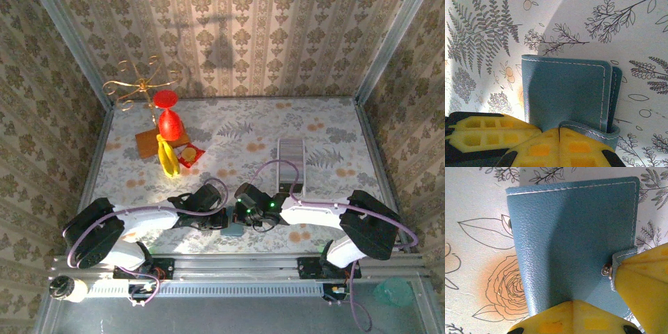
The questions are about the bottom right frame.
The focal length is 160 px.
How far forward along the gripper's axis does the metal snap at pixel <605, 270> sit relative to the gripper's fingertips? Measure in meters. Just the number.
0.013
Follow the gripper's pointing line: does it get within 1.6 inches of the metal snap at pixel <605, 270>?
Yep
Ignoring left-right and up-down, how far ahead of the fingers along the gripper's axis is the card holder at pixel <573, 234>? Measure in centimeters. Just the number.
0.7
